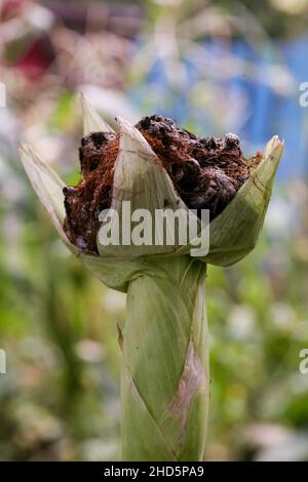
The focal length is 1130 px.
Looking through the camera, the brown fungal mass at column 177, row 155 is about 48 cm away.
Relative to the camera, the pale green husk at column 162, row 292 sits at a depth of 49 cm.
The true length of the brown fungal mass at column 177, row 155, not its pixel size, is 9 cm.
